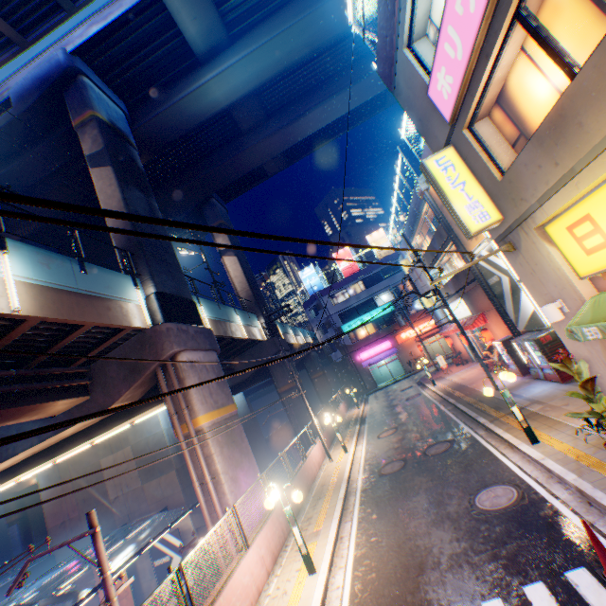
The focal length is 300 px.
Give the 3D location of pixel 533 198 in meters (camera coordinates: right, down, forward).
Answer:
(4.89, -2.22, 6.43)

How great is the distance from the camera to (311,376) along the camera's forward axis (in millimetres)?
38875

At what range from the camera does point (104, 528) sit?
22812 millimetres

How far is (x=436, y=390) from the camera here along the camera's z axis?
2231cm

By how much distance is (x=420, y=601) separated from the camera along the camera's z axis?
591cm

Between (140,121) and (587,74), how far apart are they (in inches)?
931

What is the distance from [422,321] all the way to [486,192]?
36058 mm

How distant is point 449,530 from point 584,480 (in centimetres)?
322

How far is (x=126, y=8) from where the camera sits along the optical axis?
16.1 metres

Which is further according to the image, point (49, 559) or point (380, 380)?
point (380, 380)

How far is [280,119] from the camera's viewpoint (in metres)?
25.7

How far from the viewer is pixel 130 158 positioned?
1734 centimetres

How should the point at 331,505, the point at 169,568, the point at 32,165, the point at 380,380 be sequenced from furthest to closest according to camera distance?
the point at 380,380 → the point at 32,165 → the point at 331,505 → the point at 169,568

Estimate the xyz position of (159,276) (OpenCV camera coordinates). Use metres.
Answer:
(-6.74, -1.27, 14.24)

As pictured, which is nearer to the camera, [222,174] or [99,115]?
[99,115]

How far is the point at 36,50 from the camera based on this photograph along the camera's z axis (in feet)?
56.4

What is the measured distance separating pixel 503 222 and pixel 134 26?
2193 cm

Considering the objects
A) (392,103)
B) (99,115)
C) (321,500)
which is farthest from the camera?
(392,103)

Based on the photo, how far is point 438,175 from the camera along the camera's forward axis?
8.30 m

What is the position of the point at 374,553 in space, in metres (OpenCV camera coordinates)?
(1.88, 6.59, 7.97)

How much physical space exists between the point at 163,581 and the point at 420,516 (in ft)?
21.9

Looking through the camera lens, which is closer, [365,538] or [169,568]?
[169,568]

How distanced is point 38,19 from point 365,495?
25.7 metres
